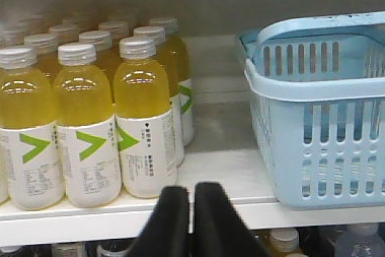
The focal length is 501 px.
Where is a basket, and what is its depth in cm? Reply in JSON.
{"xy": [353, 144], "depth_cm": 50.6}
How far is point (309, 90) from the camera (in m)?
0.470
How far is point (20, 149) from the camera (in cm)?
54.8
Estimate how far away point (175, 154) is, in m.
0.603
